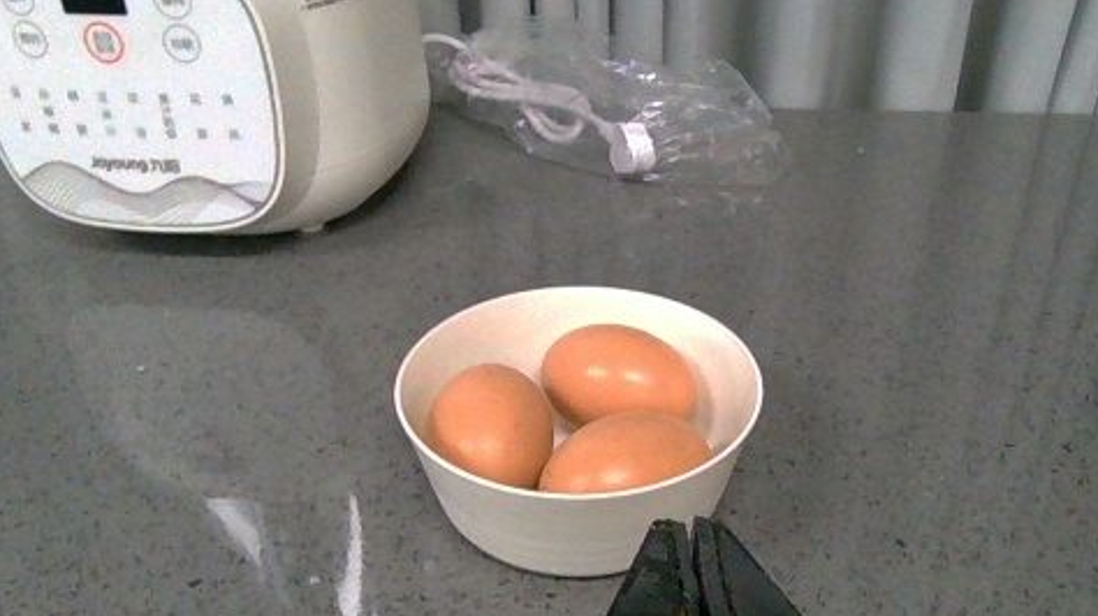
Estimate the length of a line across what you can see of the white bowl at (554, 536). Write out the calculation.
Physical size ≈ 11.7 cm
Edge pixels: (436, 494), (741, 342)
Size in pixels = √((741 - 436)² + (494 - 342)²) = 341 px
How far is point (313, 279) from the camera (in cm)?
46.7
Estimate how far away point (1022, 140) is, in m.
0.651
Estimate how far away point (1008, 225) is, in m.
0.528
